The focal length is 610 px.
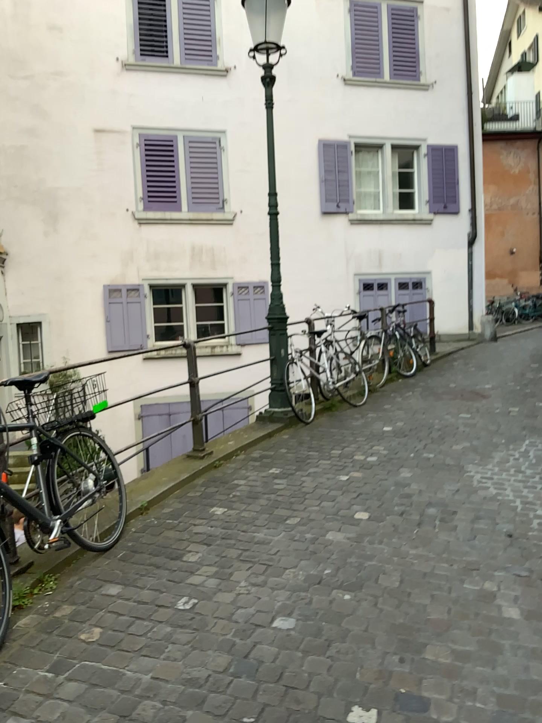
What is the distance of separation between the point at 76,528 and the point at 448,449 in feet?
9.48

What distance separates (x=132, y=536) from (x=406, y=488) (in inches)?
71.0

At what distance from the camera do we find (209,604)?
2684mm

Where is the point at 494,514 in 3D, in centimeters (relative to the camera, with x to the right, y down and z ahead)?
(131, 91, 356)

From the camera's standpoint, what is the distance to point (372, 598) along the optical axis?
2695 mm

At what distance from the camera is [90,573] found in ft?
9.80

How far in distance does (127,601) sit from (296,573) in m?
0.81

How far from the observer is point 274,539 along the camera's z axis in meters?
3.35

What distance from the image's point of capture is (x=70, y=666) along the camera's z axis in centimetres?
229

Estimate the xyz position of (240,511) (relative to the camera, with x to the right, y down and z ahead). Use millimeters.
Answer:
(-201, 947, 3777)

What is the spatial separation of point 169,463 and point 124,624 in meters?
2.32

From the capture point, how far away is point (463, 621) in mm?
2498

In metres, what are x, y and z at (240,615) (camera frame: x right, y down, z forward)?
(-0.14, 1.10, 2.59)

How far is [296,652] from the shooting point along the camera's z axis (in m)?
2.32

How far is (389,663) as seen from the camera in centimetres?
224

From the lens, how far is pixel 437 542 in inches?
127
